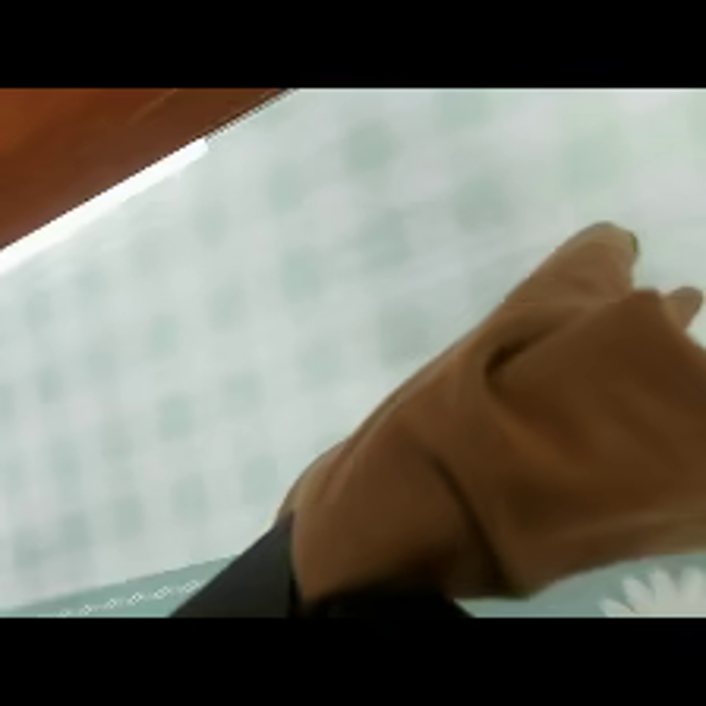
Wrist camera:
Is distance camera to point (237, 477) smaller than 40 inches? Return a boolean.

True

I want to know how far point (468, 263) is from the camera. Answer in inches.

21.7 inches.

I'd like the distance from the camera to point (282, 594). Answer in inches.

5.7 inches.

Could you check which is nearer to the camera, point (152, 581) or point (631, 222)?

Point (631, 222).

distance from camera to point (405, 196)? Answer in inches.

22.6 inches.

